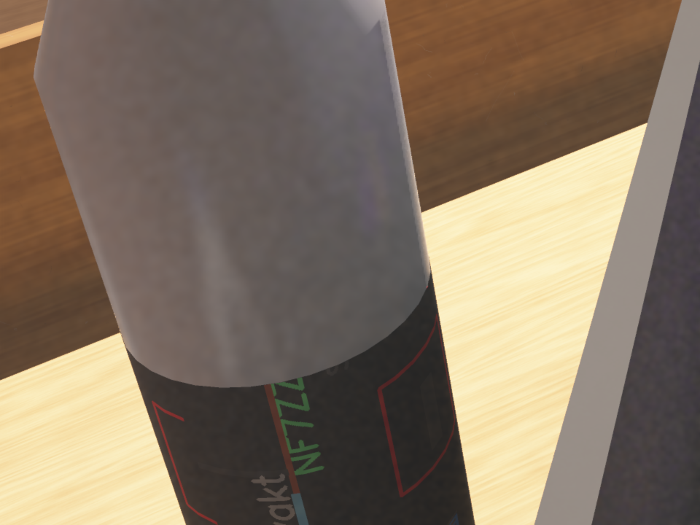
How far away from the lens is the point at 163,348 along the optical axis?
0.319 meters

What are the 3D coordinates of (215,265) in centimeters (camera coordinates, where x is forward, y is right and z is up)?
(29.7, -3.2, -0.1)

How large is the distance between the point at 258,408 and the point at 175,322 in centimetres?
3.1

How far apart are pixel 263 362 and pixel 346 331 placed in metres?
0.022

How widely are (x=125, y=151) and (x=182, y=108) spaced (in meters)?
0.019

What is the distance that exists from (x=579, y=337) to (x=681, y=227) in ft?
0.688

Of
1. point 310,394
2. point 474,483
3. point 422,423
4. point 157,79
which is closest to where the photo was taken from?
point 157,79

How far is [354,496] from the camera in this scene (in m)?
0.339

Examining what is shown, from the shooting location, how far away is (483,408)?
1.754ft

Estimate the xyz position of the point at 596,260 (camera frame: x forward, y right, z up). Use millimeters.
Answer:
(612, 119, 1)

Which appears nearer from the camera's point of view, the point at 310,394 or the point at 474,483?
the point at 310,394

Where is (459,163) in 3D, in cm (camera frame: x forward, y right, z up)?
(74.9, 6.5, 5.9)

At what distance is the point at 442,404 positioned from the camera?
356 millimetres

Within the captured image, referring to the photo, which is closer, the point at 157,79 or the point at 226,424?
the point at 157,79

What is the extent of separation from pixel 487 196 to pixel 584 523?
1.484 feet

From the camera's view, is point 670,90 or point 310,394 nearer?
point 310,394

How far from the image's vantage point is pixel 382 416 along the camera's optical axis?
13.08 inches

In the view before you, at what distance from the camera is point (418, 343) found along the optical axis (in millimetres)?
337

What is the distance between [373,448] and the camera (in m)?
0.335

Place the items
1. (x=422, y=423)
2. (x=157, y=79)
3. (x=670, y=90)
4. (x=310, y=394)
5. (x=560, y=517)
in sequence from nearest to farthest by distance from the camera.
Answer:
(x=560, y=517)
(x=157, y=79)
(x=310, y=394)
(x=422, y=423)
(x=670, y=90)

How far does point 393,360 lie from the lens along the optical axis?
0.328 m

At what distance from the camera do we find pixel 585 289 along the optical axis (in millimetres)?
593

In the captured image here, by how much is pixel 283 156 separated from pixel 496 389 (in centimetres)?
28.2
